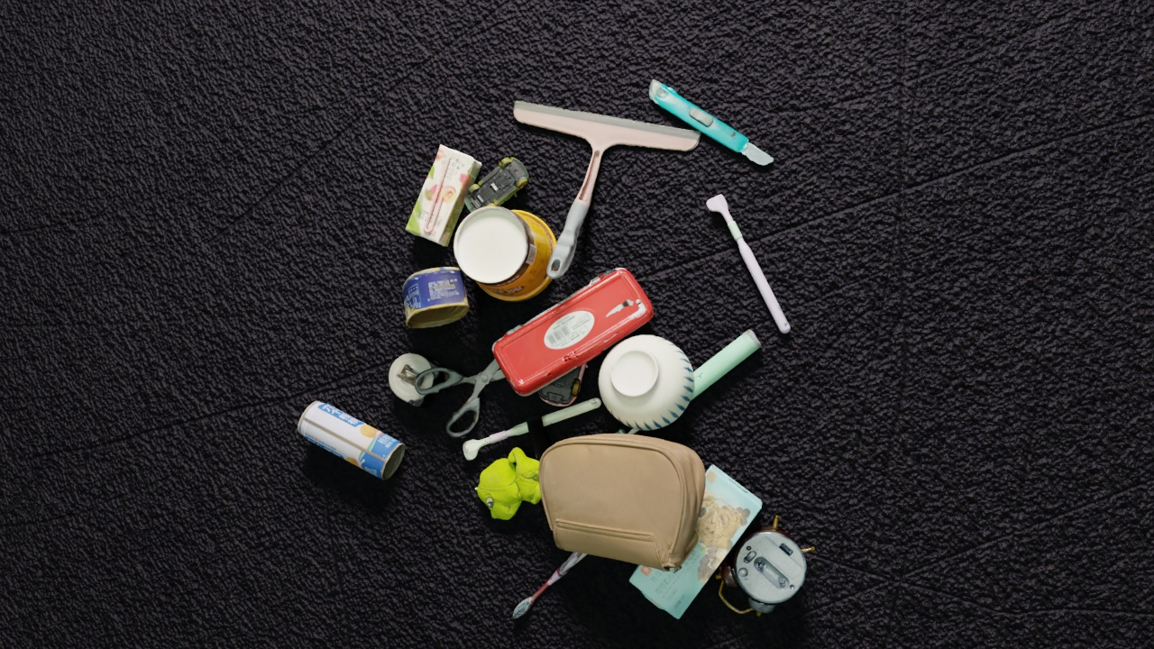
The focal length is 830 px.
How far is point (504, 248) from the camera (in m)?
0.972
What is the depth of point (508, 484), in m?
1.031
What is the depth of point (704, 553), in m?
0.971
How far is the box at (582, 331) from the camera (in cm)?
102.1
